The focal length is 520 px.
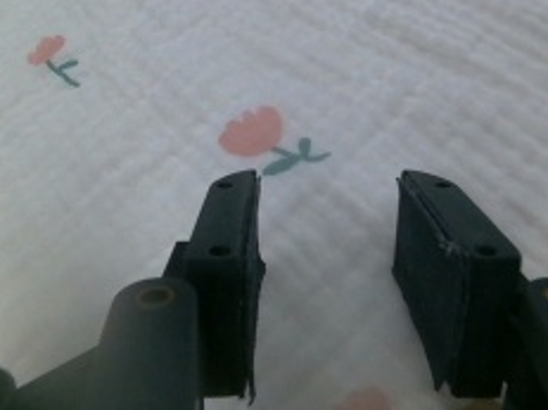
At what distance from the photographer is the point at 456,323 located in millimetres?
70

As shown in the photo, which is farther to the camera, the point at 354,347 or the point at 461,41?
the point at 461,41

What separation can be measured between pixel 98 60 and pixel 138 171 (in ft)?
0.161

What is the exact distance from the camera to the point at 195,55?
0.512 ft

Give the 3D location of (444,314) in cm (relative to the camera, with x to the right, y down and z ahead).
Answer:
(2.4, 1.5, 7.4)

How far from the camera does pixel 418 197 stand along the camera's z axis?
0.275ft

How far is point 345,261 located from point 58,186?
8.2 cm

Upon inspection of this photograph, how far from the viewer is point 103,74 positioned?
160 millimetres

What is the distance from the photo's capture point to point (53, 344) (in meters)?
0.102

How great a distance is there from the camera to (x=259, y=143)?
0.444 ft

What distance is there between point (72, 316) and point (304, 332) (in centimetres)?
4.8

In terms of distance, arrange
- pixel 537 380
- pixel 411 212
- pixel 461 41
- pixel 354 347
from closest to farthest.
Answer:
pixel 537 380 → pixel 411 212 → pixel 354 347 → pixel 461 41

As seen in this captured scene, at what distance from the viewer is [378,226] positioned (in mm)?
117

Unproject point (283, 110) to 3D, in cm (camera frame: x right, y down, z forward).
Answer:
(0.3, -2.6, 13.8)

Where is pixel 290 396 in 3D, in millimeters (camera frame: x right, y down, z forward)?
(3, 39, 106)

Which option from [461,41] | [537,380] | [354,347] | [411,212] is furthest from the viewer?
[461,41]

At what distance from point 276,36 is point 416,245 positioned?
9.2 cm

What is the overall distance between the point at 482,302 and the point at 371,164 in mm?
61

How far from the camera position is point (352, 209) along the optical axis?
0.121 meters

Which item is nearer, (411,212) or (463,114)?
(411,212)

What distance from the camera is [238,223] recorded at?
0.261ft

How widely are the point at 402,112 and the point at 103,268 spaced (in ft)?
0.273

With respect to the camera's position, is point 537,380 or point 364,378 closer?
point 537,380
